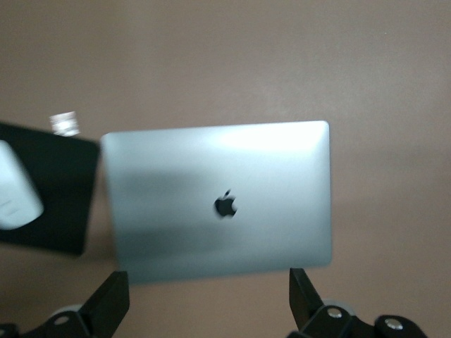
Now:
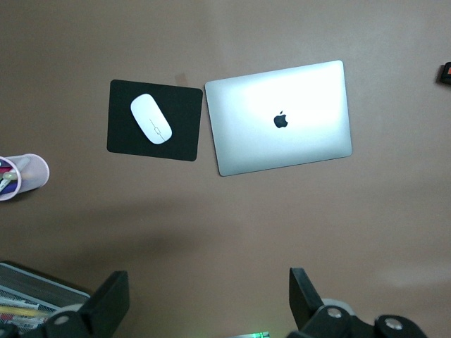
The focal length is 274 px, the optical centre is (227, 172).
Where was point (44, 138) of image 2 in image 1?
out of view
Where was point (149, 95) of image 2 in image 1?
[6, 143]
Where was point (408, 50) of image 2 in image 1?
[423, 116]
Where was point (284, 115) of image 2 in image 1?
[231, 199]
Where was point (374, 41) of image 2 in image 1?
[377, 98]
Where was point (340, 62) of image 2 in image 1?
[325, 124]
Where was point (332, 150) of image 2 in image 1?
[303, 255]
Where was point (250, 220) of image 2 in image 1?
out of view
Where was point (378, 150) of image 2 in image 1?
[370, 258]
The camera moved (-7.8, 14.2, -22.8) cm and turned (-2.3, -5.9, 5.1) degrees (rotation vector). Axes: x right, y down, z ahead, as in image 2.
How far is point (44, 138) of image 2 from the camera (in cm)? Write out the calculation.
In image 1: out of view, so can't triangulate
Depth by eye ≈ 61.8 cm
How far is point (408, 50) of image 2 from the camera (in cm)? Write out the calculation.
In image 1: (423, 116)
Lens distortion: small
Corrected for the turn = (423, 116) rotated by (2.3, 5.9, -5.1) degrees = (465, 79)
Parallax in x = 465 − 408 = 57 px
Pixels from centre = 465 − 227 = 238 px
Depth = (focal length × move right − pixels from centre × move ahead) ÷ parallax = (274 × (-7.8) − 238 × (-22.8)) ÷ 57 = (-2137.2 − (-5426.4)) ÷ 57 = 3289.2 ÷ 57 = 57.7 cm
